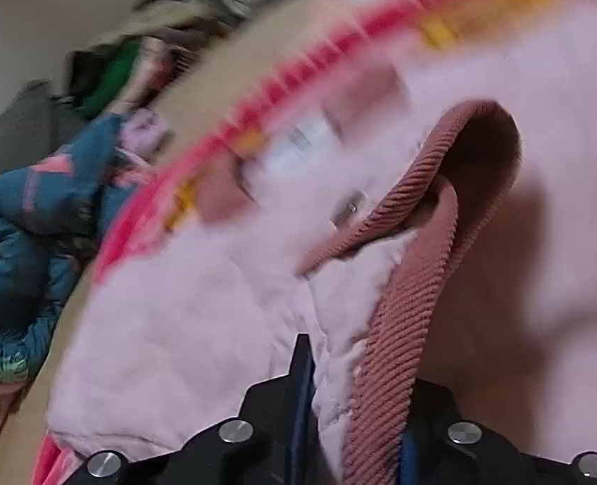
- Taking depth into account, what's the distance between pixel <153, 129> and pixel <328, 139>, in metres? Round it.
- 0.83 metres
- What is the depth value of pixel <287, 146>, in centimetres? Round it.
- 41 centimetres
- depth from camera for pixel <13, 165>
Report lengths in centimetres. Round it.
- 161 centimetres
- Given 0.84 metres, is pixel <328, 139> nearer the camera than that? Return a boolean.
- true
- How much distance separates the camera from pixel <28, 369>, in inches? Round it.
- 29 inches
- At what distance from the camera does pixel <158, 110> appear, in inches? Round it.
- 62 inches
